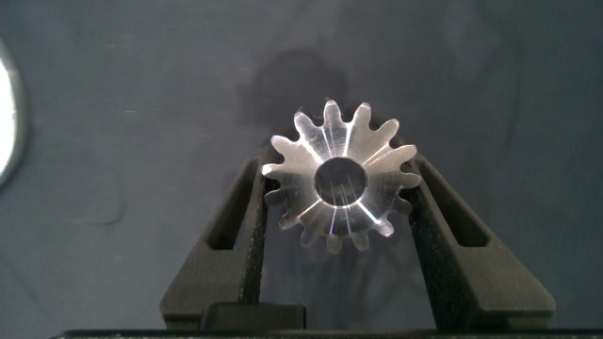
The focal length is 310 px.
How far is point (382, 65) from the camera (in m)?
0.17
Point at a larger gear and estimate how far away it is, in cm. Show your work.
Pixel: (340, 205)
Edges: (331, 100), (349, 237)
Apparent size = sqrt((349 - 331)^2 + (237 - 100)^2) = 138 px
Physical size ≈ 4.4 cm
Depth = focal length * physical size / apparent size = 310 * 4.4 / 138 = 9.9 cm
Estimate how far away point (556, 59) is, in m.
0.17
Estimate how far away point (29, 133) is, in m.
0.17
